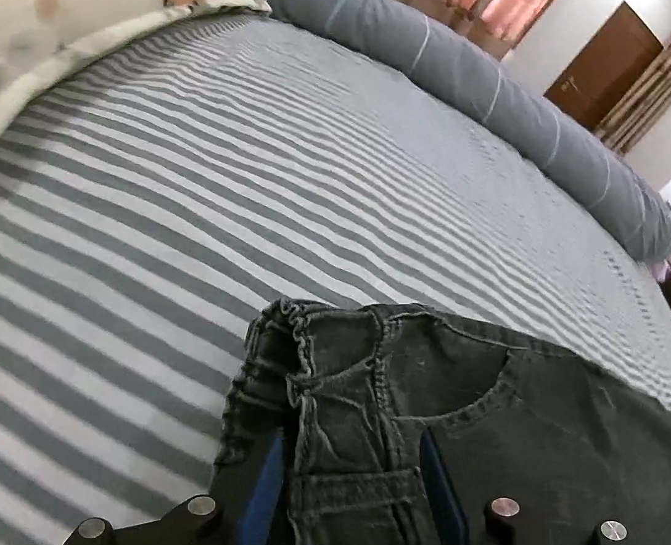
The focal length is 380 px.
- dist the spot at pixel (266, 422) to the spot at pixel (150, 172)?
A: 161 mm
B: 340 mm
- A
- Which is farther away in this picture, the spot at pixel (150, 172) or the spot at pixel (145, 390)?
A: the spot at pixel (145, 390)
B: the spot at pixel (150, 172)
- B
- How far apart are the spot at pixel (117, 425) and the spot at pixel (255, 61) in real space, point to point?
A: 1686 mm
B: 1064 mm
C: 671 mm
D: 424 mm
- D
- How much further away from here is the spot at pixel (616, 491) than the spot at pixel (117, 425)?
A: 53 mm
B: 97 mm
C: 16 mm
D: 29 mm
- B
- Which has more distance from the camera: the spot at pixel (266, 422) or the spot at pixel (255, 61)?
A: the spot at pixel (255, 61)
B: the spot at pixel (266, 422)
- A
- How far from the spot at pixel (108, 139) is the spot at pixel (616, 491)?
A: 219 mm
B: 104 mm
C: 975 mm
D: 462 mm
- D
- Checking: how far is the spot at pixel (108, 139) from my camera right now?
A: 442 mm
B: 207 mm
C: 646 mm
D: 303 mm
- B
